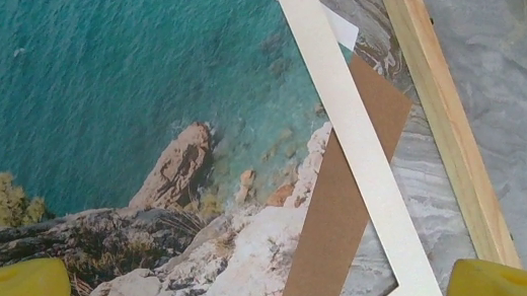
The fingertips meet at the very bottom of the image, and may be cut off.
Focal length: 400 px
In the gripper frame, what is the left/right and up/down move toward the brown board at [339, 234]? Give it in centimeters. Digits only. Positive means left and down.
[-4.0, 5.8]
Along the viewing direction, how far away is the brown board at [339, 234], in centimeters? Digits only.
19.5
